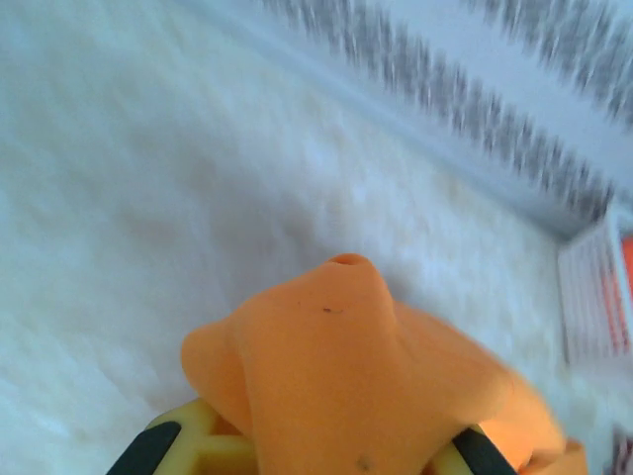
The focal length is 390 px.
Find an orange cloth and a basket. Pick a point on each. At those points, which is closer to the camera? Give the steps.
Orange cloth: pixel (343, 380), depth ≈ 7.5 cm
Basket: pixel (591, 267), depth ≈ 52.6 cm
Compare the depths: 7.5 < 52.6
Closer: orange cloth
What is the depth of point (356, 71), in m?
0.507
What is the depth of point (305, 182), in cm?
43.5
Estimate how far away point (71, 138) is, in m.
0.337
